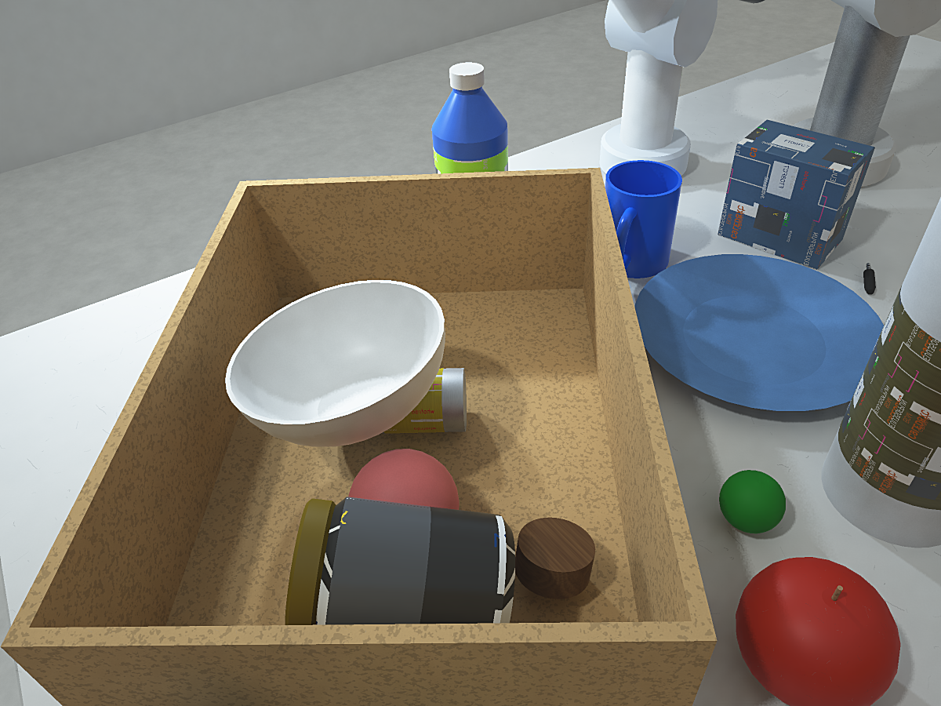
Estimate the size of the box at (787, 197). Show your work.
Real size ≈ 11.3 cm
Edge pixels: (768, 252), (811, 131)
Size in pixels = √((811 − 768)² + (252 − 131)²) = 128 px
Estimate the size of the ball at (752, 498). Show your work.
Real size ≈ 3.8 cm
Edge pixels: (752, 470), (752, 533)
Size in pixels = 533 − 470 = 63 px
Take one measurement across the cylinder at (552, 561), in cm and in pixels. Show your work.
Real size ≈ 4.9 cm
Edge pixels: (546, 597), (561, 519)
Size in pixels = √((561 − 546)² + (597 − 519)²) = 79 px
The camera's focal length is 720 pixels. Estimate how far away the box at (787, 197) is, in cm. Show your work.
Distance from the camera = focal length × real size ÷ size in pixels = 720 × 11.3 ÷ 128 = 63.6 cm
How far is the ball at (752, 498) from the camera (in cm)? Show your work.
Distance from the camera = focal length × real size ÷ size in pixels = 720 × 3.8 ÷ 63 = 43.4 cm
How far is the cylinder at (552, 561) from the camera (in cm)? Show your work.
Distance from the camera = focal length × real size ÷ size in pixels = 720 × 4.9 ÷ 79 = 44.7 cm
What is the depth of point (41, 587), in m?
0.324
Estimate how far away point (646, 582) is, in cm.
39.2
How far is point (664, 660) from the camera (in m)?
0.303
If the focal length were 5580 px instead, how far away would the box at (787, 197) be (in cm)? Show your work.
Distance from the camera = focal length × real size ÷ size in pixels = 5580 × 11.3 ÷ 128 = 492.6 cm
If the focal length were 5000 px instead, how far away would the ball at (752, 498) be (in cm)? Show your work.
Distance from the camera = focal length × real size ÷ size in pixels = 5000 × 3.8 ÷ 63 = 301.6 cm
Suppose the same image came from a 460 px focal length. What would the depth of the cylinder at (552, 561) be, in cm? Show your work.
Distance from the camera = focal length × real size ÷ size in pixels = 460 × 4.9 ÷ 79 = 28.5 cm
